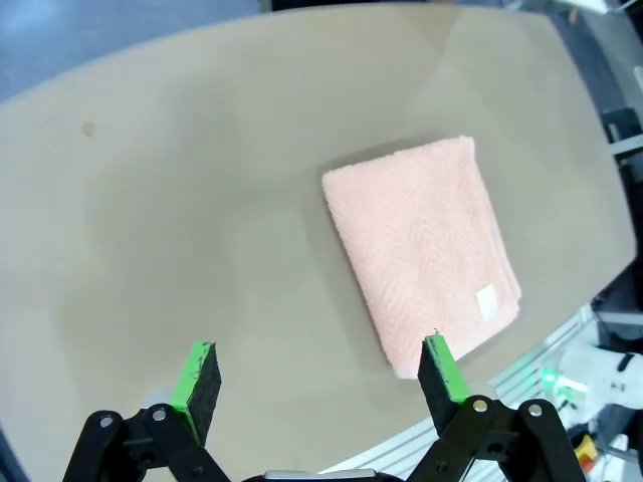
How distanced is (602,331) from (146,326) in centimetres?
103.1

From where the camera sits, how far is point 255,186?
0.412 meters

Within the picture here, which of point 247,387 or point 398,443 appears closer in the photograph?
point 247,387

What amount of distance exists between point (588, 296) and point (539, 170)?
0.261m

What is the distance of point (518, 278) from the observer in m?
0.503

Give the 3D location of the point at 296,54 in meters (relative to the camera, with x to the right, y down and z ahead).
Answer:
(-0.032, -0.256, 0.441)

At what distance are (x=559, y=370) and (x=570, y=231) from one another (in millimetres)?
345

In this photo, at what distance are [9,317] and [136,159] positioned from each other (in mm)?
254

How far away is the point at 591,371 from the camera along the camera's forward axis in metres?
0.595

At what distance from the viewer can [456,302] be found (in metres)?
0.402

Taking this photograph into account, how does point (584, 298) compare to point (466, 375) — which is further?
point (584, 298)

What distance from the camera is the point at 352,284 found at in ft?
1.414

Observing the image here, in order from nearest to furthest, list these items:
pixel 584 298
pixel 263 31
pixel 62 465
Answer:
pixel 62 465 < pixel 263 31 < pixel 584 298

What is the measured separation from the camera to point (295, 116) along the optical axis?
432 millimetres

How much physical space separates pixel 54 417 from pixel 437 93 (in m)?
0.679

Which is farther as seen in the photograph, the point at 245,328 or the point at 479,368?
the point at 479,368

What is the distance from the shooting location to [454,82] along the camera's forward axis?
50.3 cm

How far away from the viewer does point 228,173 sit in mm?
405

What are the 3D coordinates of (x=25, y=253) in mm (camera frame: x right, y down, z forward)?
(-349, 8, 331)

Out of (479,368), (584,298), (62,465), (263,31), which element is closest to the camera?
(62,465)

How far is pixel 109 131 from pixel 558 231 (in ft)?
2.272

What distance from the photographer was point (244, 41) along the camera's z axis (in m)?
0.425

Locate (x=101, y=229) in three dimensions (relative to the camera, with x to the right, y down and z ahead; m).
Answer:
(-0.247, -0.019, 0.361)
